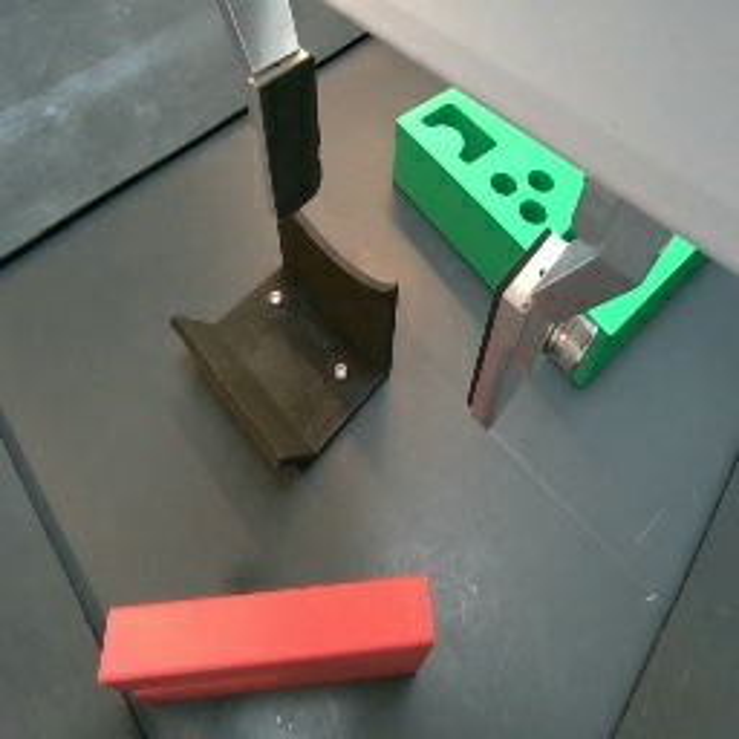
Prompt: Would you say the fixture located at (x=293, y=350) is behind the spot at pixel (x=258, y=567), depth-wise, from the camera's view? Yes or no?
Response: Yes

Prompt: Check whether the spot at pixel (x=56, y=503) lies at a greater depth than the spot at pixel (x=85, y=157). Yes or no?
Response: No

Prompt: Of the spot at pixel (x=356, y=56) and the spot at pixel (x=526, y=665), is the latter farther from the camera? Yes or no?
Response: No

